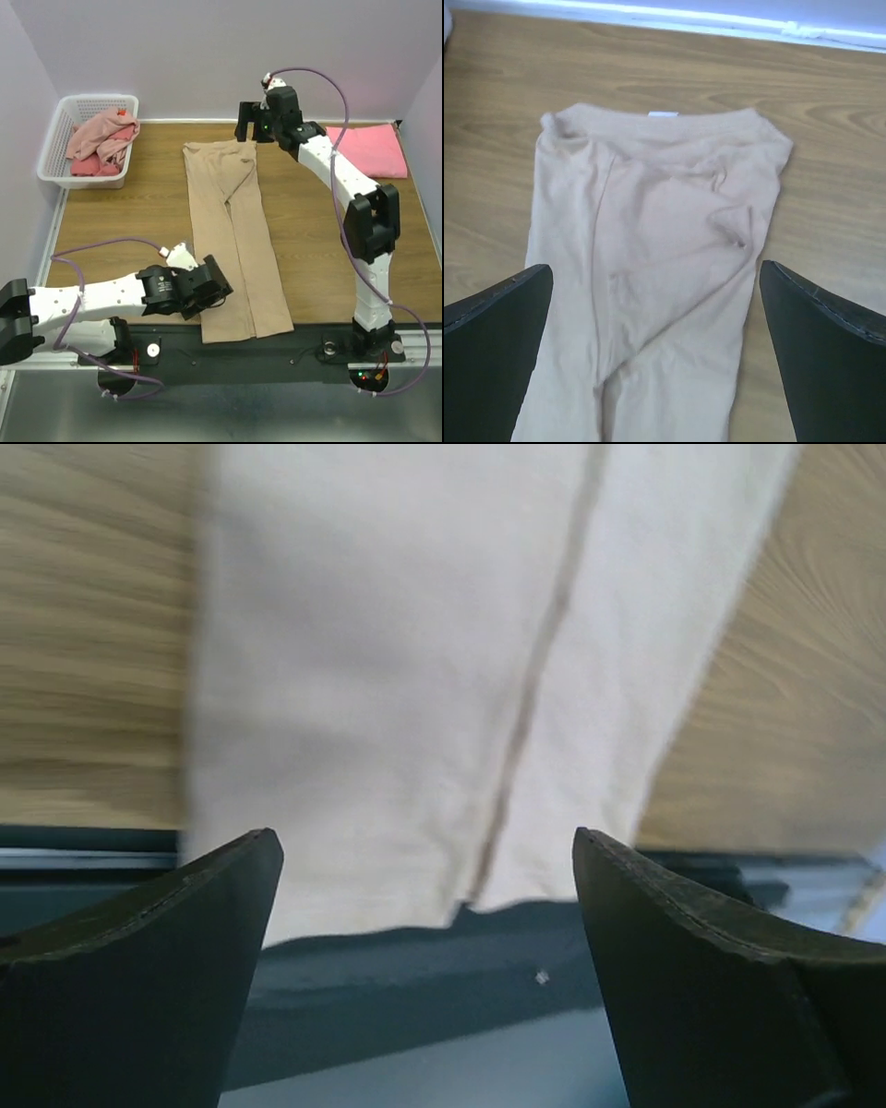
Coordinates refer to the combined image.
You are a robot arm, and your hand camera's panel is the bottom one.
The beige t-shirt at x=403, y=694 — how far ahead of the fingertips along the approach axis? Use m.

0.074 m along the approach axis.

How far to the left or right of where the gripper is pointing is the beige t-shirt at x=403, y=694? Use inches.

Roughly 0.4 in left.

